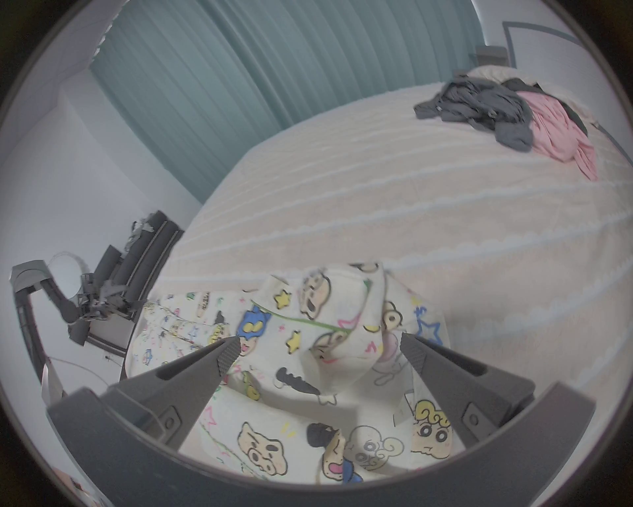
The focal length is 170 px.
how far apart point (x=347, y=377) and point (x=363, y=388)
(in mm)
20 millimetres
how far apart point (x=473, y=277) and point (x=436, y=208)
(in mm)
96 millimetres
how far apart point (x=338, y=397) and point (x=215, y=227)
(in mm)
516 millimetres
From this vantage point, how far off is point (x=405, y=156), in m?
0.264 metres
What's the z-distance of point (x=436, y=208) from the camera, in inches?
7.1 inches
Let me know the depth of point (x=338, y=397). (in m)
0.116 metres
